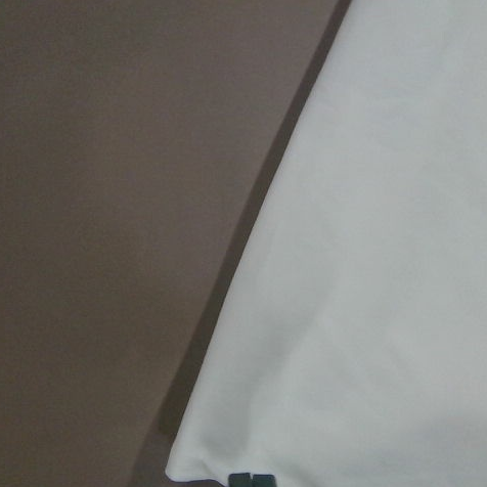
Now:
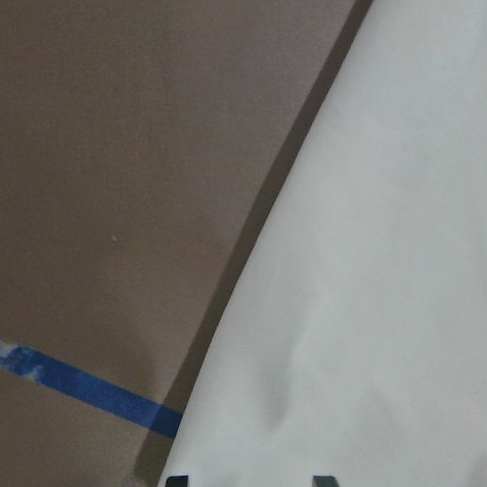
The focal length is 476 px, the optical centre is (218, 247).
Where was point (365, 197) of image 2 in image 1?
[346, 407]
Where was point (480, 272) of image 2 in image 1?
[452, 464]
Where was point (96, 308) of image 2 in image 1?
out of view
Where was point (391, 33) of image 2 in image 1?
[360, 277]
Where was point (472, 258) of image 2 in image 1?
[443, 452]
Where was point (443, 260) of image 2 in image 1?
[417, 455]
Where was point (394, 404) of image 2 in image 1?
out of view
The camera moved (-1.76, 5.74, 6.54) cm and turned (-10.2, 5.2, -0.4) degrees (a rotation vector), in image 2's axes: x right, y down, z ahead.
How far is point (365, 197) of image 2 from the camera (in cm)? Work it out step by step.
In image 1: (346, 407)
Lens distortion: small
With the camera's turn undone = (346, 407) rotated by (10.2, -5.2, 0.4) degrees = (296, 316)
Parallax in y = 316 - 197 = 119 px
Pixels from centre = 316 - 247 = 69 px
Depth = (focal length * move down - pixels from centre * move ahead) / parallax = (476 * 5.74 - 69 * 6.54) / 119 = (2732.24 - 451.26) / 119 = 2280.98 / 119 = 19.2 cm
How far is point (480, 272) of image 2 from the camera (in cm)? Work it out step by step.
In image 1: (452, 464)
Lens distortion: small
With the camera's turn undone = (452, 464) rotated by (10.2, -5.2, 0.4) degrees = (387, 364)
Parallax in x = 387 - 480 = -93 px
Pixels from centre = 387 - 218 = 169 px
Depth = (focal length * move right - pixels from centre * move ahead) / parallax = (476 * (-1.76) - 169 * 6.54) / (-93) = (-837.76 - 1105.26) / (-93) = -1943.02 / (-93) = 20.9 cm
